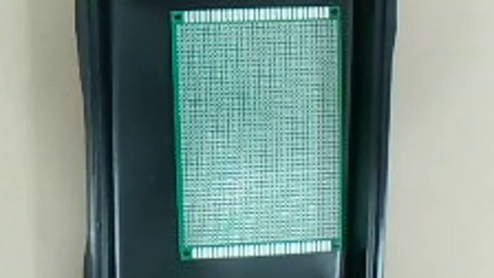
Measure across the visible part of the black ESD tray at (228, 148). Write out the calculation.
Actual size: about 13.2 cm
Opposite edges: (87, 148), (387, 148)
Size in the image = 387 - 87 = 300 px
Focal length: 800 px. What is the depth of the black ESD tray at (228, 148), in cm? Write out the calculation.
Depth = focal length * actual size / size in the image = 800 * 13.2 / 300 = 35.2 cm
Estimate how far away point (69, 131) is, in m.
0.371
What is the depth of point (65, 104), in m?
0.369
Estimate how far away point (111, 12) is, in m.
0.359
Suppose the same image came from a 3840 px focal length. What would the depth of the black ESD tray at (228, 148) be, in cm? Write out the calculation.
Depth = focal length * actual size / size in the image = 3840 * 13.2 / 300 = 169.0 cm
